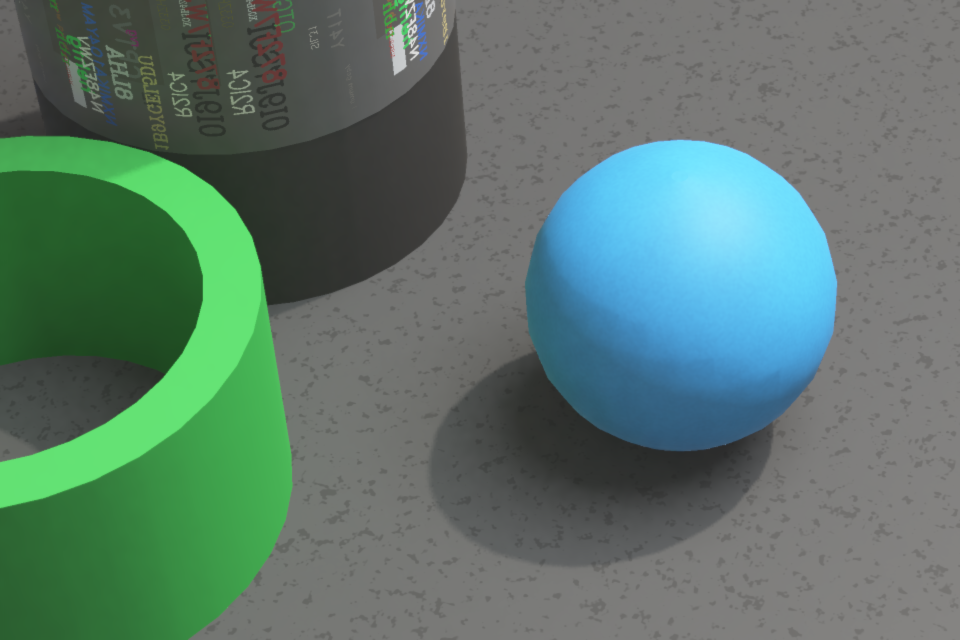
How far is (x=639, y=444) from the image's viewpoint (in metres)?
0.433

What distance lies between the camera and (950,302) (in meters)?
0.472

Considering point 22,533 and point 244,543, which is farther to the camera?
point 244,543

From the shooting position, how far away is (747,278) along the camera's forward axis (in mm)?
409

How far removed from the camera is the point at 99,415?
46.3 centimetres

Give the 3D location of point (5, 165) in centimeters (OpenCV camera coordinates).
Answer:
(-8.9, -2.9, 44.4)

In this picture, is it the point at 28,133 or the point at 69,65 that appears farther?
the point at 28,133

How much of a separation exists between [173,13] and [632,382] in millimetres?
108

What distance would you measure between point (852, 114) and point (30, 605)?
0.217 metres

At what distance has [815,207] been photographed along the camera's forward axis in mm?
495

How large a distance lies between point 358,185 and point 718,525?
0.329 ft

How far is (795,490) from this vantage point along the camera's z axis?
0.437 m

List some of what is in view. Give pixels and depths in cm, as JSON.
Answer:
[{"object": "ball", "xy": [680, 295], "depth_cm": 40.7}]

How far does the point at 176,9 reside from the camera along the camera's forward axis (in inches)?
17.02

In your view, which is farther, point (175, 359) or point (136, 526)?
point (175, 359)

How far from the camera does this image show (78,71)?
453mm

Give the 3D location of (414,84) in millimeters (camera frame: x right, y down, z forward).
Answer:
(-13, -46, 468)

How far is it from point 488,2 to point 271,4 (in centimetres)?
12.8
